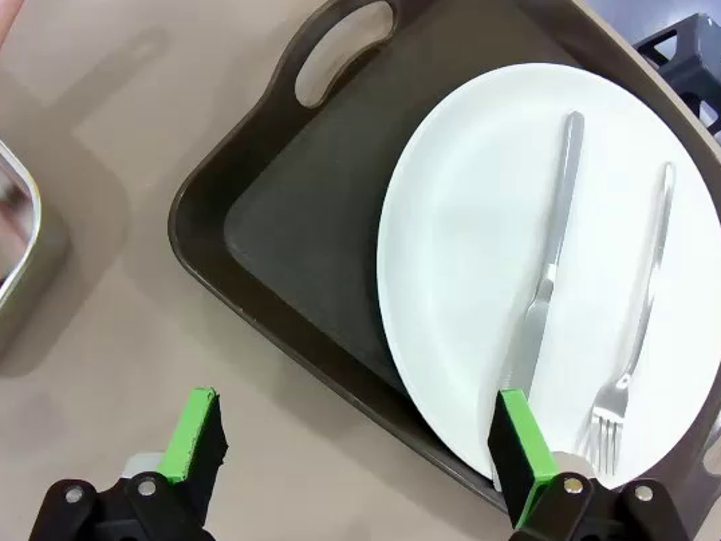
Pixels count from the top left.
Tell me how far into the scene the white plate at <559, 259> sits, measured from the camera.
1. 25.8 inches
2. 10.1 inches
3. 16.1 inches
2
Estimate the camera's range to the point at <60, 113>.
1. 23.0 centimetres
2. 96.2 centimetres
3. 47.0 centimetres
1
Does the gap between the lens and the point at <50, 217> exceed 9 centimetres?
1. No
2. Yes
2
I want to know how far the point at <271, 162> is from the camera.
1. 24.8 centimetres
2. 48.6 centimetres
1
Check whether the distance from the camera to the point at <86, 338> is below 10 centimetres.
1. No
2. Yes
1
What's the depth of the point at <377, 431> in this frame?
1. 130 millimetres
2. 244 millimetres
2
